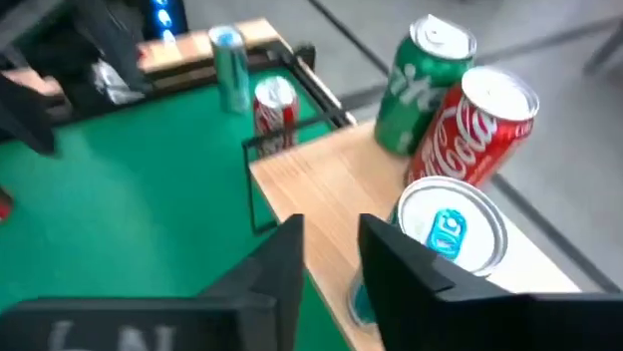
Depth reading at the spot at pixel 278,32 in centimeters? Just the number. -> 229.2
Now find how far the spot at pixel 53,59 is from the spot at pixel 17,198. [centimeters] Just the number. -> 20.0
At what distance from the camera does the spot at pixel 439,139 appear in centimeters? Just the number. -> 25.1
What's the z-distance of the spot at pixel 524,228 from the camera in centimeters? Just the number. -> 147.1
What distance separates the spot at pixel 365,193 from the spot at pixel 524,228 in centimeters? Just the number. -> 149.4
